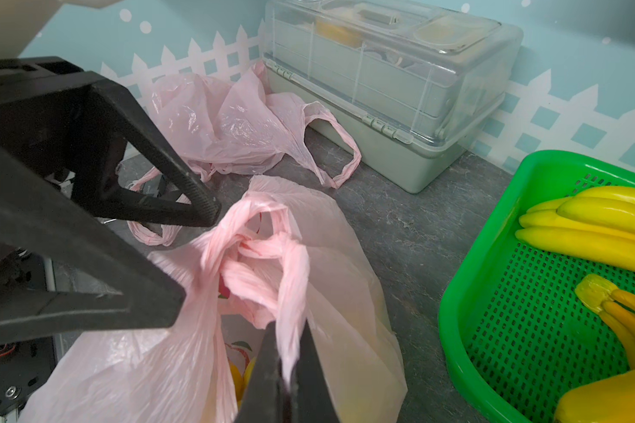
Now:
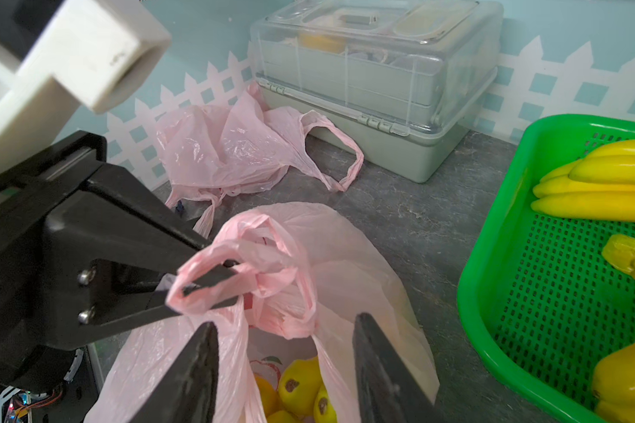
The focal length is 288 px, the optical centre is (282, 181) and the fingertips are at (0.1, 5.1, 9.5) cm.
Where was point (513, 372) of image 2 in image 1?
[482, 390]
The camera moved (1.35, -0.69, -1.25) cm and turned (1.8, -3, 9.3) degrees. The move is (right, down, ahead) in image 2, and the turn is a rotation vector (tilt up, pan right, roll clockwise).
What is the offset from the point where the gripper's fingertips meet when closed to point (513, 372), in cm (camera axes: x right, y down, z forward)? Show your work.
Match in image 1: (482, 390)
Lens distortion: small
With the camera's turn undone = (482, 390) rotated by (-1.8, 3, -9.3) degrees = (545, 374)
Disparity in x = 545 − 513 = 32 px
Pixels from centre = 545 − 282 = 263 px
Depth = (focal length × move right − pixels from centre × move ahead) / disparity = (288 × 1.35 − 263 × (-1.25)) / 32 = (388.8 − (-328.75)) / 32 = 717.55 / 32 = 22.4 cm
Right of the camera ≈ 18.0 cm
Down from the camera ≈ 13.9 cm
From the fingertips = (right, down, depth) − fingertips = (18.0, 13.9, 22.4) − (0.1, 5.1, 9.5) = (17.9, 8.8, 12.9) cm
Between the fingers? no
